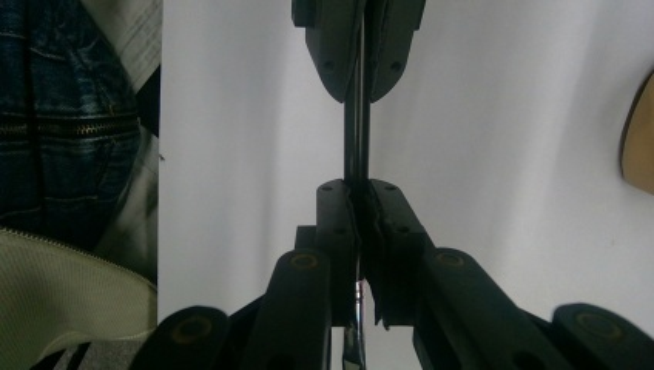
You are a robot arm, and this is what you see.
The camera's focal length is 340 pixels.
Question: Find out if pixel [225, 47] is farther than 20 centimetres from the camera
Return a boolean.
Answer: false

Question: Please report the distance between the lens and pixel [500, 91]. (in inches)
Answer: 7.0 inches

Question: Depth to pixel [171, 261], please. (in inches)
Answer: 7.7 inches

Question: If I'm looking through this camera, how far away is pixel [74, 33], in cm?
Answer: 22.8 centimetres

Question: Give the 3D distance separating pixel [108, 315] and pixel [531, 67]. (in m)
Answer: 0.355 metres

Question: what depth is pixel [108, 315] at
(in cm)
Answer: 28.0 centimetres

